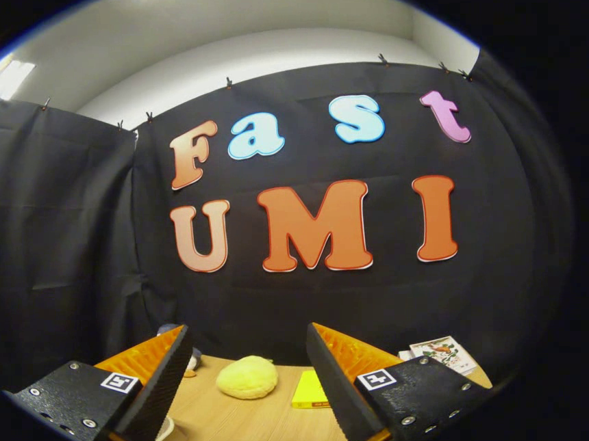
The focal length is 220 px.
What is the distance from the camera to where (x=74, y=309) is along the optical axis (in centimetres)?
52.1

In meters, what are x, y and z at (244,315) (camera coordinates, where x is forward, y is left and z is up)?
(0.735, 0.171, -0.397)

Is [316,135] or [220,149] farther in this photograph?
[220,149]

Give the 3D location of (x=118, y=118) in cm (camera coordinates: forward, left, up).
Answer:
(129.6, 141.8, 107.2)

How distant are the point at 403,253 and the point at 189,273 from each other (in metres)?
0.81

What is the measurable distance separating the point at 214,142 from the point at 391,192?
0.73 m

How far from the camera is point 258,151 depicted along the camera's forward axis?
80.1 centimetres

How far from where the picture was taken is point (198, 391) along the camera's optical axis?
0.40 m

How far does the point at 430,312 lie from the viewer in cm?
56.5

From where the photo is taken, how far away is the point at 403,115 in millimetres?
660

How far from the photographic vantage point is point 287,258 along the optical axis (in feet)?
2.37

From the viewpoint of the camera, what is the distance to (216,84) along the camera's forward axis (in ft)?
3.30

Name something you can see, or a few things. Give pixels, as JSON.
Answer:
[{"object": "table", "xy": [241, 425]}]

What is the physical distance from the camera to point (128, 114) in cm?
128.9

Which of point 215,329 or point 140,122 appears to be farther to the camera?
point 140,122

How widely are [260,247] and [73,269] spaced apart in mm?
824

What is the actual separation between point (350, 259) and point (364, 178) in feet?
0.96

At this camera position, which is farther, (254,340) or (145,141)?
(145,141)
